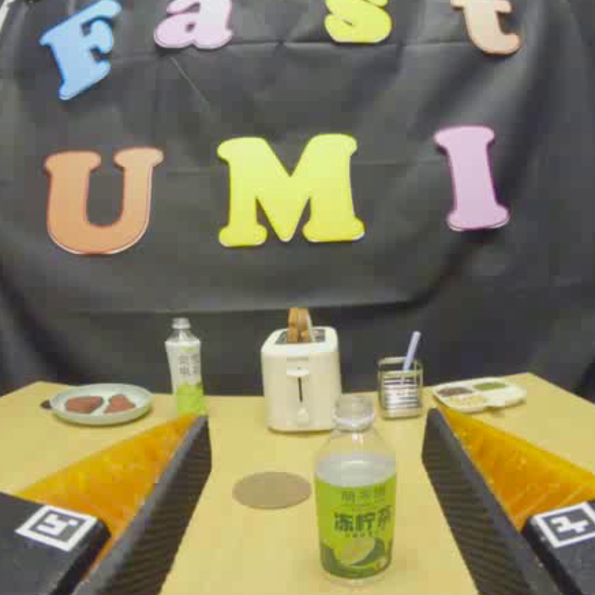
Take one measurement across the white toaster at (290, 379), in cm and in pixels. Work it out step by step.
Actual span ≈ 11.7 cm
Edges: (262, 381), (338, 377)
Span in the image = √((338 - 262)² + (381 - 377)²) = 76 px
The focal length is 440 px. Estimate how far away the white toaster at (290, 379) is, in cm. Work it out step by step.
Depth = focal length · actual span / span in the image = 440 · 11.7 / 76 = 67.7 cm
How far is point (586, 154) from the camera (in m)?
0.970
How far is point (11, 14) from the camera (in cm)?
102.8
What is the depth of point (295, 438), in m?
0.598
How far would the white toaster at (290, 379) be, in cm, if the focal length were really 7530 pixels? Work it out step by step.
Depth = focal length · actual span / span in the image = 7530 · 11.7 / 76 = 1159.2 cm
